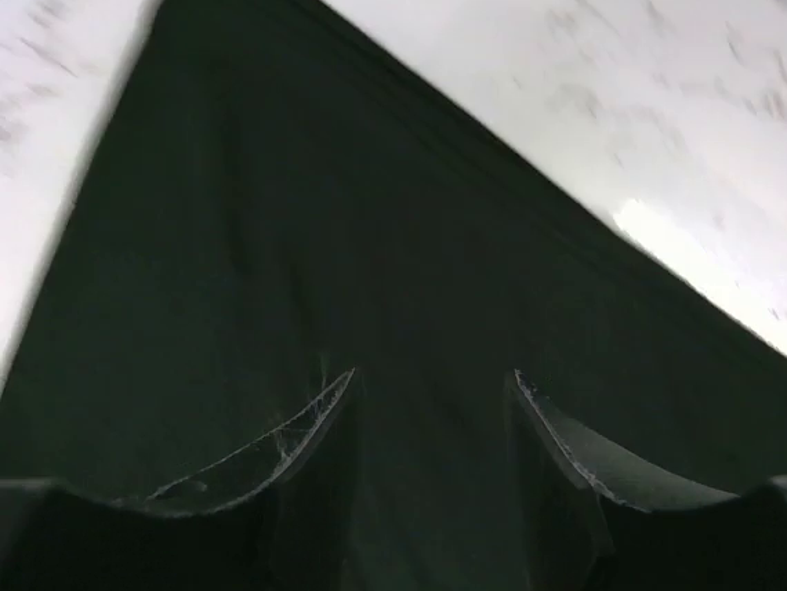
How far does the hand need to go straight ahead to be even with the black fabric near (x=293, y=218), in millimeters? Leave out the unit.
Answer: 125
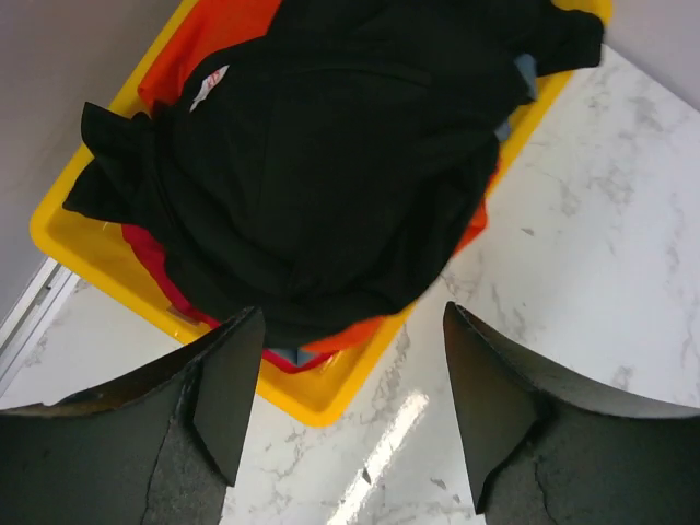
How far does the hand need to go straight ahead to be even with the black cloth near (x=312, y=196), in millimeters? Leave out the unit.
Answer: 85
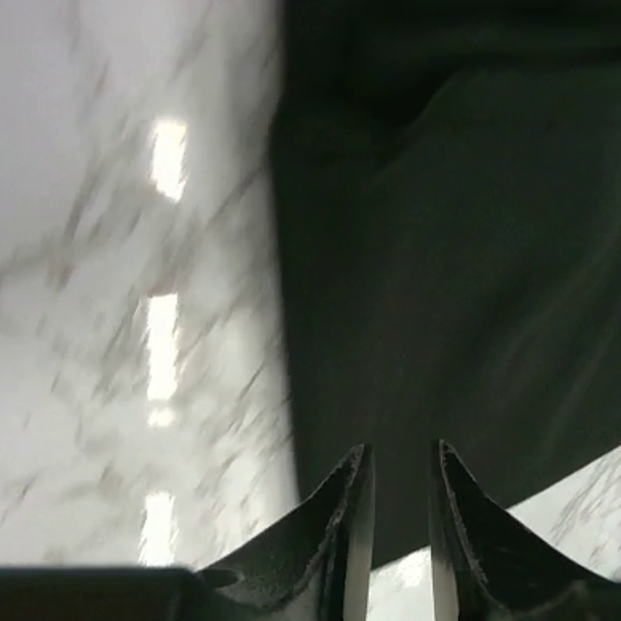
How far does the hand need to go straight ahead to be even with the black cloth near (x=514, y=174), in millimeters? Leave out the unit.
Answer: 105
